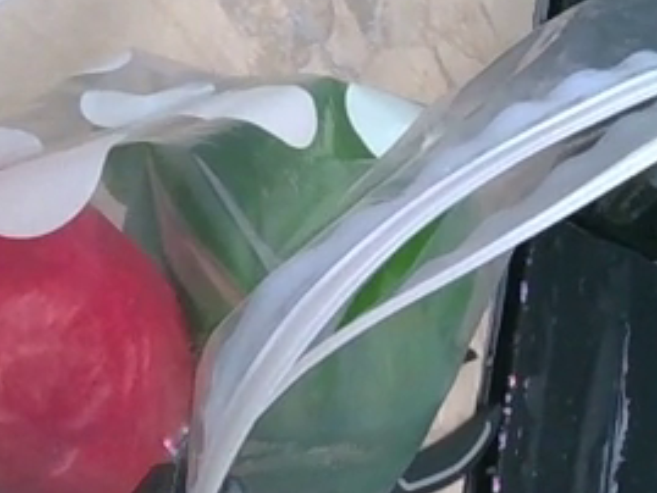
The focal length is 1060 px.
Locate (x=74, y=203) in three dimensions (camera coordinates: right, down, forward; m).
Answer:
(-0.045, -0.007, 0.185)

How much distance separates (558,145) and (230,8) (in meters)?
0.311

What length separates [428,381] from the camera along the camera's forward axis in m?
0.190

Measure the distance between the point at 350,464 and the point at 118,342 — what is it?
0.046 meters

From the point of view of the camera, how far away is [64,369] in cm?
17.3

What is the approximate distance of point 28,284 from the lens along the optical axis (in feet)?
0.581

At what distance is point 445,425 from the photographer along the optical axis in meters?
0.438

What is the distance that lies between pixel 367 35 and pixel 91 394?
12.95 inches

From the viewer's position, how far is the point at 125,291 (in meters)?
0.180

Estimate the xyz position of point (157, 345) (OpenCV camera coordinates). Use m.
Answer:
(-0.030, 0.017, 0.179)

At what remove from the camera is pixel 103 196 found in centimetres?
19.1

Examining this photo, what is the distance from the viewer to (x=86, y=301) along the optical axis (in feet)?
0.583

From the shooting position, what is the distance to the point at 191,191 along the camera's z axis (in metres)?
0.191

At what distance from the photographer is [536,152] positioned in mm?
147

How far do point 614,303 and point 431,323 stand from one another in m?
0.340

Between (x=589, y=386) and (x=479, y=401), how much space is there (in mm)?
60

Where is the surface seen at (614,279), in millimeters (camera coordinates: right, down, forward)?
(134, 17, 511)
